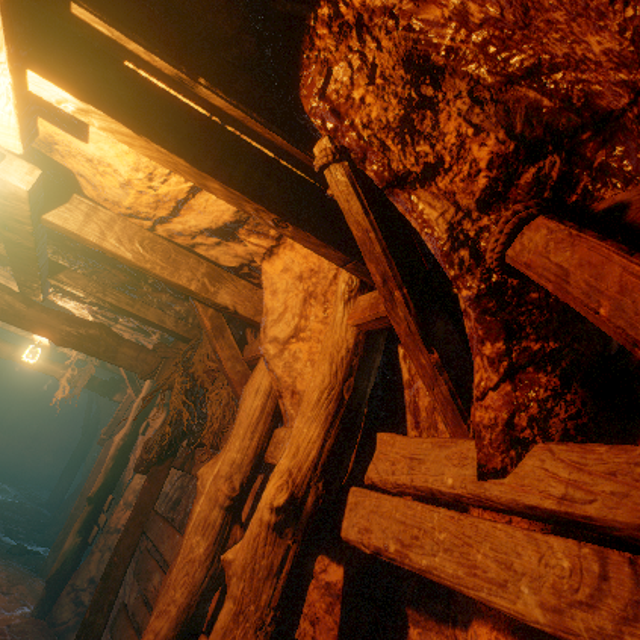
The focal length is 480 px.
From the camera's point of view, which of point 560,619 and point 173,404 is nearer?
point 560,619

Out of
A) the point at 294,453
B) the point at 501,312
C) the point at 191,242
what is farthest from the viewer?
the point at 191,242

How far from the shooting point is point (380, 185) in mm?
1908

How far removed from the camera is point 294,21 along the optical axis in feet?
5.77

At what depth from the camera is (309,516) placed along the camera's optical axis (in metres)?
2.34

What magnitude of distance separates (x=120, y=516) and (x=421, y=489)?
25.4ft

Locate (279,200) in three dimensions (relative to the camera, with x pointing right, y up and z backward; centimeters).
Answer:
(-20, 59, -234)

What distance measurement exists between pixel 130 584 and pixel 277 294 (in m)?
5.33

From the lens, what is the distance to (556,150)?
1.57 metres

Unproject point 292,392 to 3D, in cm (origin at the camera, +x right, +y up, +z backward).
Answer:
(-18, -48, -335)

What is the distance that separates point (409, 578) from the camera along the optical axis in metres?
2.38

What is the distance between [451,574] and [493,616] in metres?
0.19

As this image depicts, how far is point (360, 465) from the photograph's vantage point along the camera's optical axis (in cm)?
283

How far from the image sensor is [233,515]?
3314 mm

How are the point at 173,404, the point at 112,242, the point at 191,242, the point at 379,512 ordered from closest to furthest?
the point at 379,512 < the point at 112,242 < the point at 191,242 < the point at 173,404

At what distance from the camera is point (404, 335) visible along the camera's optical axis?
209cm

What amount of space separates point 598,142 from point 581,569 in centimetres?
127

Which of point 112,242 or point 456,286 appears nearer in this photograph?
point 456,286

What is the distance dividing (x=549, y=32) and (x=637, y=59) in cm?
28

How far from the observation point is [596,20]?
114cm

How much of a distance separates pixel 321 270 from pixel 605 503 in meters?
2.25

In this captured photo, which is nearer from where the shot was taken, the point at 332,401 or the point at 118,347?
the point at 332,401

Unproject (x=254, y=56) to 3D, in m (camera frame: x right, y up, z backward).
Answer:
(-0.29, 1.18, -2.10)
